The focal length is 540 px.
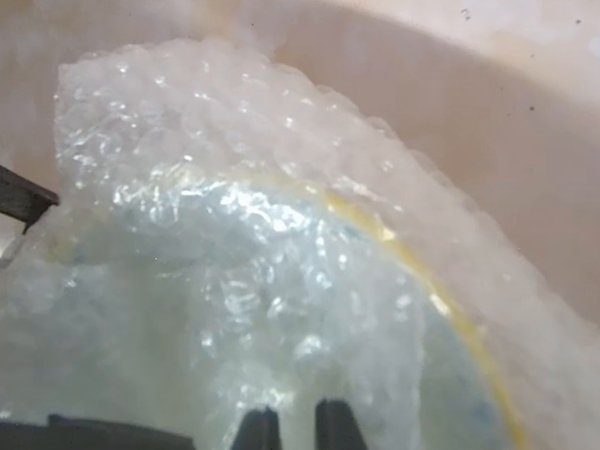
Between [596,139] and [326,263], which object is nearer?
[326,263]

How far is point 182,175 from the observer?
0.108m

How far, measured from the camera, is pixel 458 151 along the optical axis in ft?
0.503

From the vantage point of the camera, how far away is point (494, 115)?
0.151 meters

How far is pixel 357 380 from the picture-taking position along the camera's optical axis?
0.346 feet

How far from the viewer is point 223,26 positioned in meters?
0.189

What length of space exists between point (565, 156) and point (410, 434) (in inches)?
3.26

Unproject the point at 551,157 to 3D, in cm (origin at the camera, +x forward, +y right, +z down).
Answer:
(14.4, 6.7, -1.8)

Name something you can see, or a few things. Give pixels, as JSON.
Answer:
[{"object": "bowl", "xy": [443, 315]}]

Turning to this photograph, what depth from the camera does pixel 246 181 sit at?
105mm

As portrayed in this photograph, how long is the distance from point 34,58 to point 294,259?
17.9 centimetres

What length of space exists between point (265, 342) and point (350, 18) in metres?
0.105

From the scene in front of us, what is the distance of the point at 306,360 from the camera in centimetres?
11.1

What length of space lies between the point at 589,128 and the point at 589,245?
29 mm

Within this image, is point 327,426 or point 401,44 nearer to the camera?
point 327,426

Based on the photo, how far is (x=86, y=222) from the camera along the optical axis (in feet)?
0.376

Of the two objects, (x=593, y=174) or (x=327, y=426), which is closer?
(x=327, y=426)

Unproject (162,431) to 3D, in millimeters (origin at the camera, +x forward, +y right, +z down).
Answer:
(122, -29, 39)
